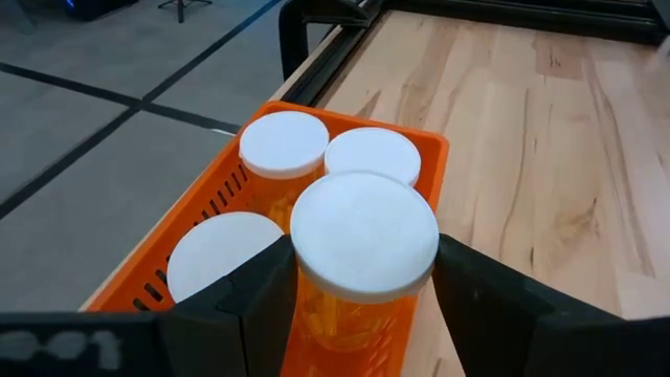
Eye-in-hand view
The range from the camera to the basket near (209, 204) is 17.5 cm.
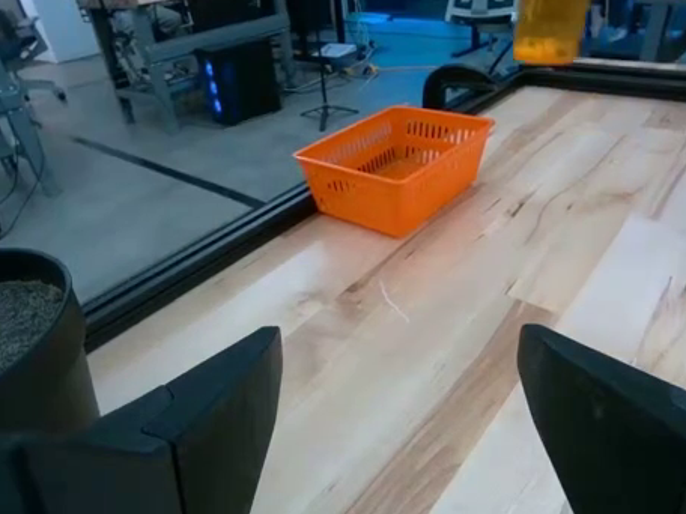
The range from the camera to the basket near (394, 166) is 49.4 cm.
